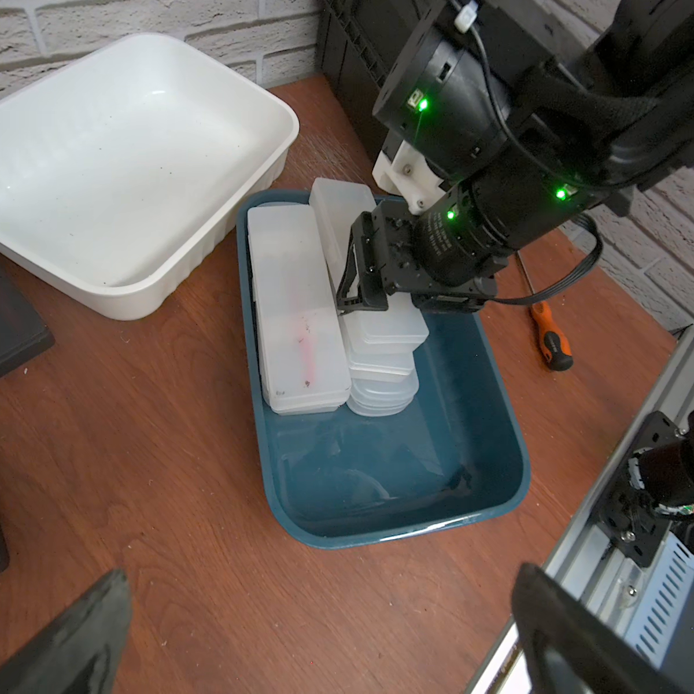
If you want to line up with the blue storage box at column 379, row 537, is it a left or a right move? Answer: Right, as far as I can tell.
The blue storage box: still ahead of the fingertips after they advance 37 centimeters in the direction they face? True or false? Answer: false
